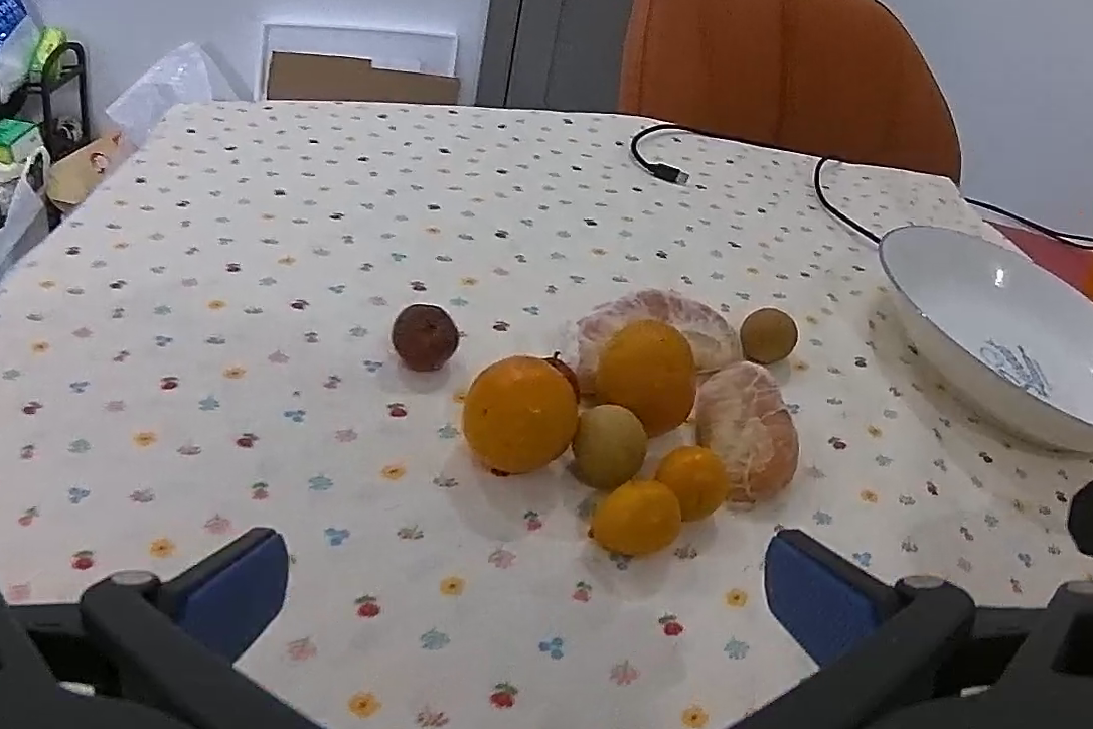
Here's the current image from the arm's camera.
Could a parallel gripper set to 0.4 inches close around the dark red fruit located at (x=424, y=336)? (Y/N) N
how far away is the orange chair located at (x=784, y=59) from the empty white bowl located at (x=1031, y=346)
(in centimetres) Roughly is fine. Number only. 46
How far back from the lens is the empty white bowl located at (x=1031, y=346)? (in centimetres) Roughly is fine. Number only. 39
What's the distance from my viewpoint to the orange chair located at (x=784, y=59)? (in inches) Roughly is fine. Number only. 29
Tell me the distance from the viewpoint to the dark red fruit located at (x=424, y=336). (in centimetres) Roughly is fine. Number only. 28
